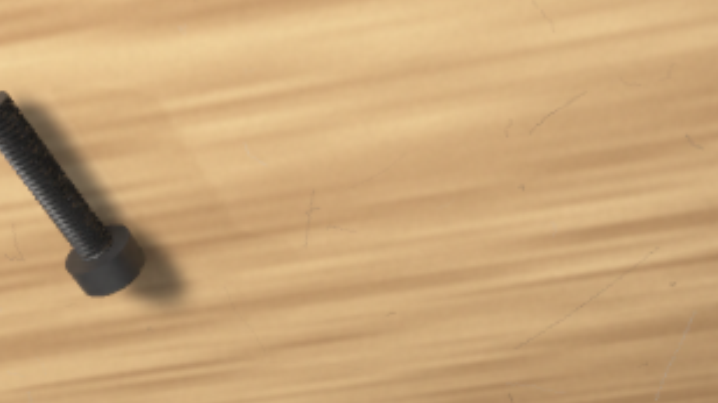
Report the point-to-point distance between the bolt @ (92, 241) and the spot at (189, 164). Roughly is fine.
2 cm
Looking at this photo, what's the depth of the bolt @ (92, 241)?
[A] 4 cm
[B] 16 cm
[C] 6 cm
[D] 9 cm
B
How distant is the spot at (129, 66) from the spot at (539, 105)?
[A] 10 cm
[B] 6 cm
B
